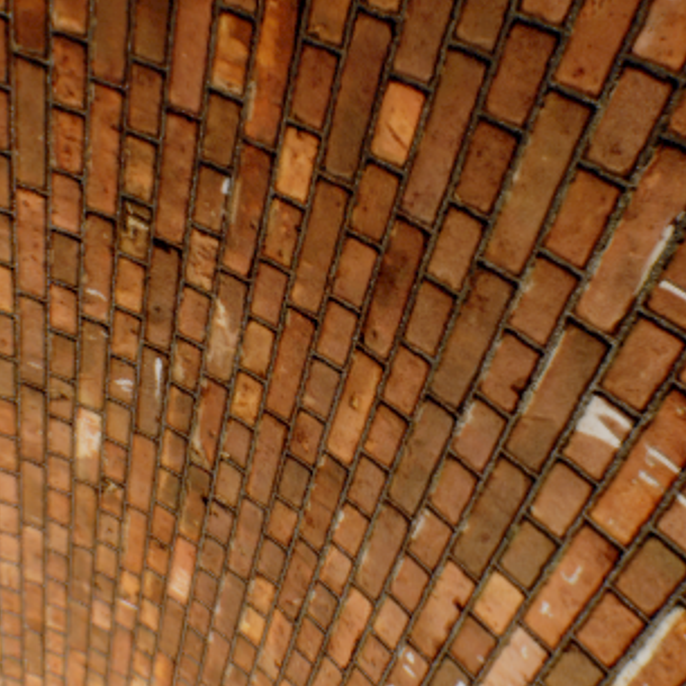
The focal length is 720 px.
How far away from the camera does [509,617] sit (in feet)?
4.80

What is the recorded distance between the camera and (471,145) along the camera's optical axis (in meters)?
1.20

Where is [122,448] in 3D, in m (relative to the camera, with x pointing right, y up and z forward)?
(-0.64, -0.30, 2.09)

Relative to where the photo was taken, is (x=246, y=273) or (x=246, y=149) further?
(x=246, y=273)

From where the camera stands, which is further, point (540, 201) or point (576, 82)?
point (540, 201)

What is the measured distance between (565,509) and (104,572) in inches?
68.2

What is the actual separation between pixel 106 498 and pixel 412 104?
1.59 metres

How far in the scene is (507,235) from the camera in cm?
121

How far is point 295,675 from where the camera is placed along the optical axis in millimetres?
2119

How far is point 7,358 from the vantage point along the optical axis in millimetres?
2034

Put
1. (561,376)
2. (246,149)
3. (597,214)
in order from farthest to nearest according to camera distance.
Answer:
(246,149)
(561,376)
(597,214)

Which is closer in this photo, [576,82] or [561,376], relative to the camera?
[576,82]

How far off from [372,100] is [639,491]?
81cm

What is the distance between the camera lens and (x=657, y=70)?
0.98 metres

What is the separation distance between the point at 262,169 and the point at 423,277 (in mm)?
411

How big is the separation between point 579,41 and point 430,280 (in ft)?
1.57

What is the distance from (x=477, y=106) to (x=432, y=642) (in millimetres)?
1170

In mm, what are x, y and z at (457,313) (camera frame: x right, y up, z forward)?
(212, 56, 1332)

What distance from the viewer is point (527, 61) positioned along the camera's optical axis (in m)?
1.09

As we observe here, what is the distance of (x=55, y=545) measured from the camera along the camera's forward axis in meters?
2.46

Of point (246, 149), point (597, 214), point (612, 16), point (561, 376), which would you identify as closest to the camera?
point (612, 16)

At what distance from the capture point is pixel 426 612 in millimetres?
1643

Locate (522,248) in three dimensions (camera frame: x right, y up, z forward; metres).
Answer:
(0.30, 0.16, 1.20)
